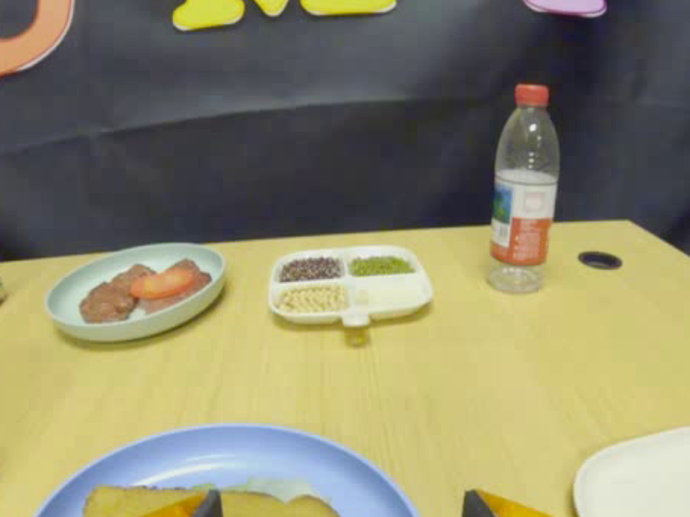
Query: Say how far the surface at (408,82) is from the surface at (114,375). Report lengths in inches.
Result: From the surface at (408,82) to the surface at (114,375) it is 24.9 inches.
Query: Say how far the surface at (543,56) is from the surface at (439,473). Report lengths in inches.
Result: From the surface at (543,56) to the surface at (439,473) it is 30.1 inches.
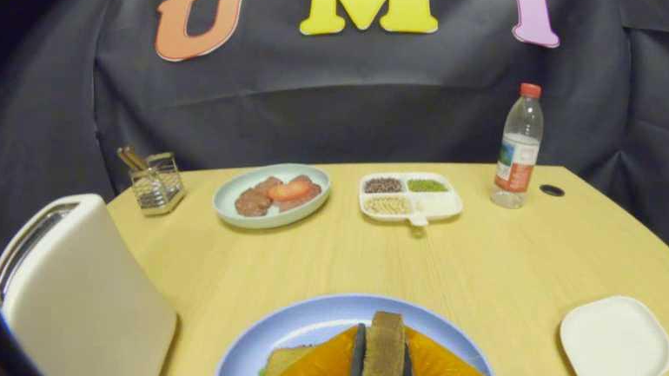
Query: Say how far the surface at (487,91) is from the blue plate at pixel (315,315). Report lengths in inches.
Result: From the surface at (487,91) to the blue plate at pixel (315,315) it is 28.7 inches.
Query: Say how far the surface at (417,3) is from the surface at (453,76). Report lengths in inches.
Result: From the surface at (417,3) to the surface at (453,76) it is 10.5 inches.
